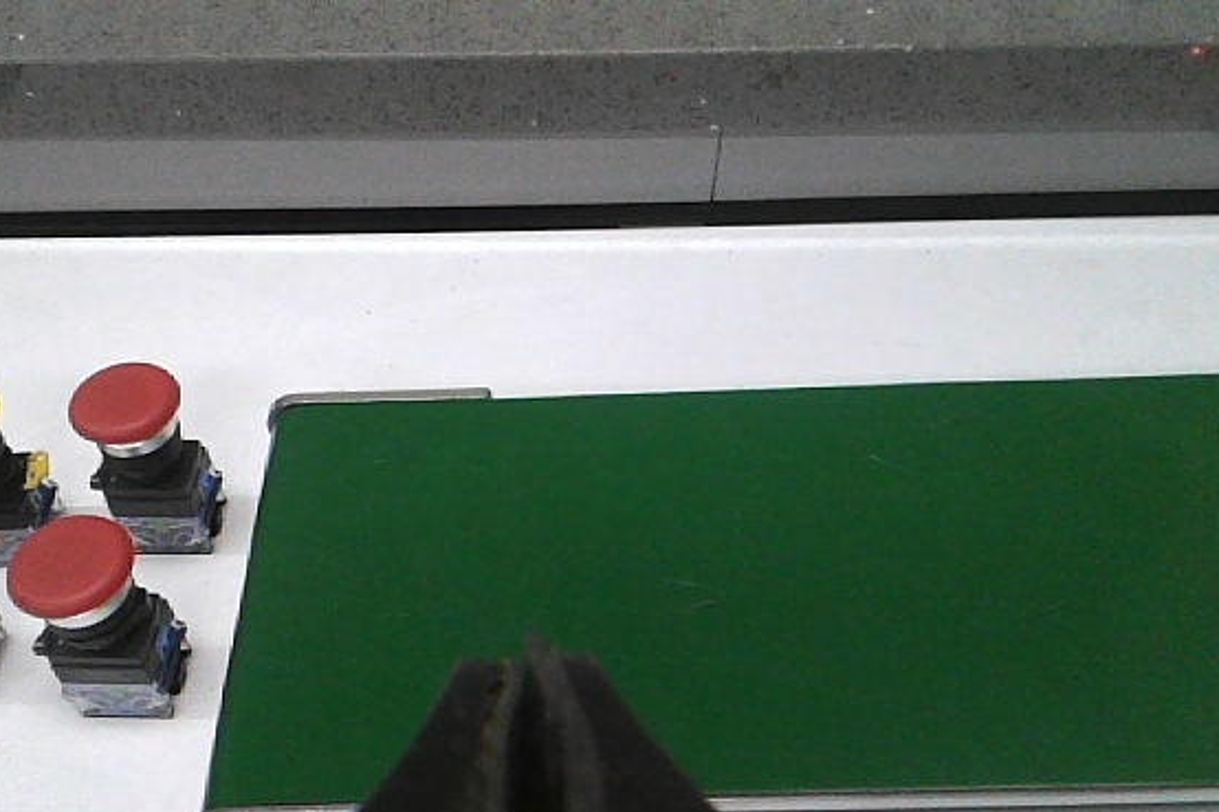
Prompt: Could a parallel gripper set to 2 centimetres close around the red button cap at (122,406)? (yes/no)
Response: No.

